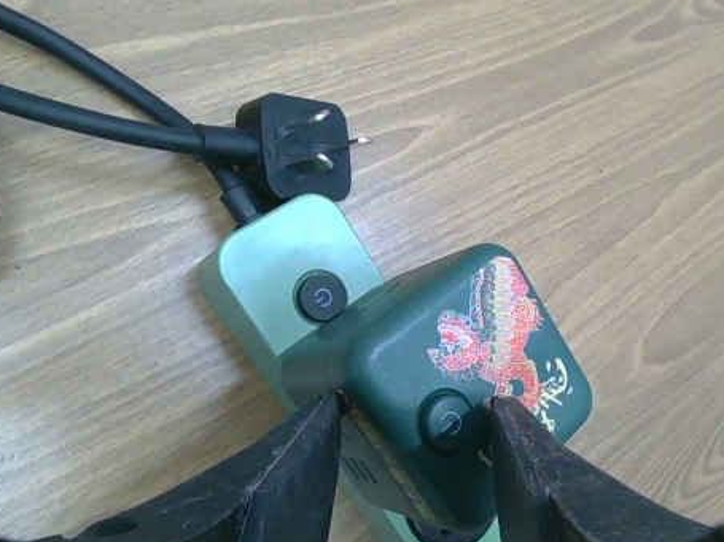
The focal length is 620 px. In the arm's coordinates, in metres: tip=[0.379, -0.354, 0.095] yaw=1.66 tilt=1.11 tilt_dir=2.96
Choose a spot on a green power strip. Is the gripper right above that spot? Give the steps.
Green power strip: at (252, 274)
Where the gripper would land: (414, 407)
Error right in the picture ≈ -0.029 m
Error up in the picture ≈ 0.041 m
Picture right, in the arm's axes = (cos(yaw), sin(yaw)) = (cos(1.66), sin(1.66)) = (-0.089, 0.996)
Picture up, in the arm's axes = (-sin(yaw), cos(yaw)) = (-0.996, -0.089)
Move = error right · picture right + error up · picture up = -0.029 · (-0.089, 0.996) + 0.041 · (-0.996, -0.089) = (-0.038, -0.033) m
New position = tip + move = (0.379, -0.354) + (-0.038, -0.033) = (0.341, -0.387) m
Length of the move = √((-0.038)² + (-0.033)²) = 0.050 m
Lined up (within 0.02 m)? 0.050 ≥ 0.02, so no
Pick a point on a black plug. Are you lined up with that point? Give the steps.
Black plug: at (304, 132)
Where the gripper would land: (414, 407)
Error right in the picture ≈ -0.015 m
Error up in the picture ≈ 0.091 m
Picture right, in the arm's axes = (cos(yaw), sin(yaw)) = (cos(1.66), sin(1.66)) = (-0.089, 0.996)
Picture up, in the arm's axes = (-sin(yaw), cos(yaw)) = (-0.996, -0.089)
Move = error right · picture right + error up · picture up = -0.015 · (-0.089, 0.996) + 0.091 · (-0.996, -0.089) = (-0.089, -0.023) m
New position = tip + move = (0.379, -0.354) + (-0.089, -0.023) = (0.290, -0.377) m
Length of the move = √((-0.089)² + (-0.023)²) = 0.092 m
Lined up (within 0.02 m)? 0.092 ≥ 0.02, so no
